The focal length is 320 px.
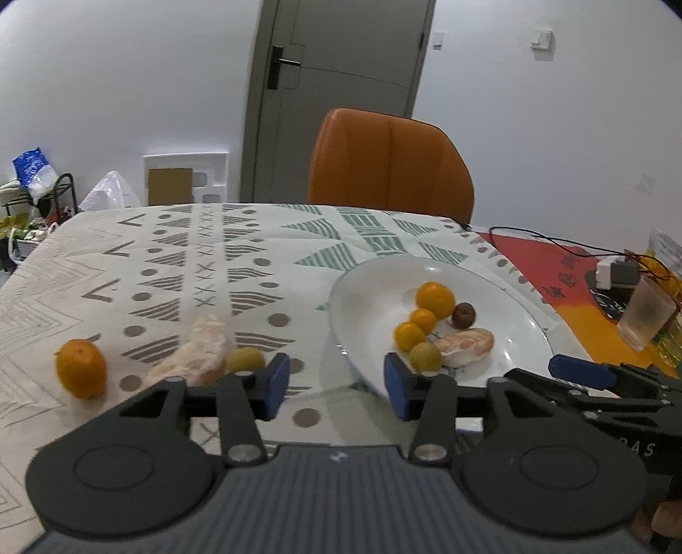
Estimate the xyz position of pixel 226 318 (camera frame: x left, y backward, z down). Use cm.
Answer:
(9.3, -25.2, 2.8)

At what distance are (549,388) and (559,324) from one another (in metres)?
0.239

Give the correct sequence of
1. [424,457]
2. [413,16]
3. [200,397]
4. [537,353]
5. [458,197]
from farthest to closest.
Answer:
[413,16] → [458,197] → [537,353] → [200,397] → [424,457]

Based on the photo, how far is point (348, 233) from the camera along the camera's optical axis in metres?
0.422

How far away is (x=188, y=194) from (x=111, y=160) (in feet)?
1.670

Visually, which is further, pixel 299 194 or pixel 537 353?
pixel 299 194

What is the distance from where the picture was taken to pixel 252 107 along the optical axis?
1349mm

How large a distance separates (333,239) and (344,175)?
0.325 m

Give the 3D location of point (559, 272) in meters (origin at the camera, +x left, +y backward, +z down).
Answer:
(-0.420, -0.497, -0.023)

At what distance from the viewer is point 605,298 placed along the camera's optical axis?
0.455m

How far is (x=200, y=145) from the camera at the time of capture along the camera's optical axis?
139.2 cm

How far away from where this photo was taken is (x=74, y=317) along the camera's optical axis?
212 mm

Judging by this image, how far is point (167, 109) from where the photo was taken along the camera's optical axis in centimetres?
122.7

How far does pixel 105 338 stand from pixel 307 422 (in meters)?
0.175

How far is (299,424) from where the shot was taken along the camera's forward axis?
194mm

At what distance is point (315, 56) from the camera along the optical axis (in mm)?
1274

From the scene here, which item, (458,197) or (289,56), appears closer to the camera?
(458,197)

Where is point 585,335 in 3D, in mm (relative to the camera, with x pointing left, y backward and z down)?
(-351, -345, 72)

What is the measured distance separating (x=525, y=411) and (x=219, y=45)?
1.694 metres

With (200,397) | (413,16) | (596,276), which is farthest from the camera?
(413,16)

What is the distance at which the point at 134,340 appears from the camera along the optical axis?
0.209 metres

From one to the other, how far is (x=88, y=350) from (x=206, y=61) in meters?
1.562

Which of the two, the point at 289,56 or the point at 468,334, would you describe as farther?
the point at 289,56
